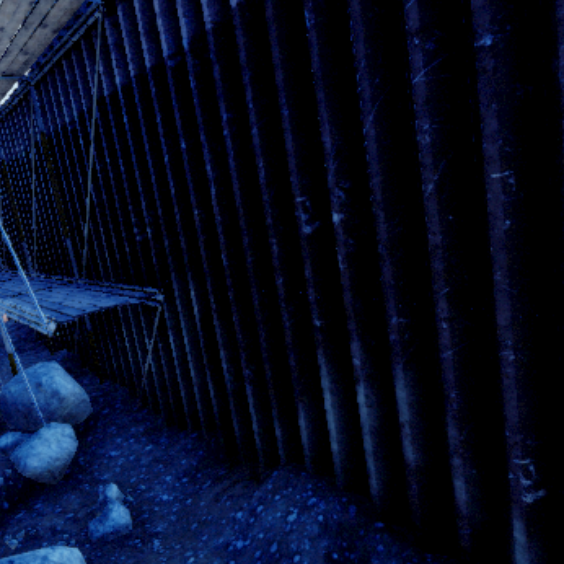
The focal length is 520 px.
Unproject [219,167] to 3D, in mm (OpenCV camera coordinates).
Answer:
(-693, -1291, 5939)

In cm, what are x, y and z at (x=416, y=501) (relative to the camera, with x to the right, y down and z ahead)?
(119, 194, 452)

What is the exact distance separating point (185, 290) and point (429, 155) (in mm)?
4573

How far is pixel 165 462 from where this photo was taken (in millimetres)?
7798

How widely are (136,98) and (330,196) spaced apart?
3822 millimetres

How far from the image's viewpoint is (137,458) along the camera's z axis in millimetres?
8161

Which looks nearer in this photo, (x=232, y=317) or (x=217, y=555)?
(x=217, y=555)

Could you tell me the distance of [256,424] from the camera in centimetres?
649

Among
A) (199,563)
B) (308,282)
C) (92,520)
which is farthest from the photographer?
(92,520)

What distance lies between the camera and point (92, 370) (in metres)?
12.2

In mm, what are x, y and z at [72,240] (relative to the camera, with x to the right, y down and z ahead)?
(-4248, -841, 10873)

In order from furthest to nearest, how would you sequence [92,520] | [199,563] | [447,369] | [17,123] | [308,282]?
[17,123] → [92,520] → [199,563] → [308,282] → [447,369]

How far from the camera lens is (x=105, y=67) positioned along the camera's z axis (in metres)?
7.66

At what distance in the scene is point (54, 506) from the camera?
730 centimetres

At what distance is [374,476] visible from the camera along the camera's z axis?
490 cm

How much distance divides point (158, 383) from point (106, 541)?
296 centimetres

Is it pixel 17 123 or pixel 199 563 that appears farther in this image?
pixel 17 123

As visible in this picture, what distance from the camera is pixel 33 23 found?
7.58m

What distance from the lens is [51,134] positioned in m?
10.5

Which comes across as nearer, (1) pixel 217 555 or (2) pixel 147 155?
(1) pixel 217 555

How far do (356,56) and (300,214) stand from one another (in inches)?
58.1

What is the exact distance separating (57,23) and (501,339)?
754 centimetres

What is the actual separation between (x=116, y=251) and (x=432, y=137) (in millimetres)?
6606
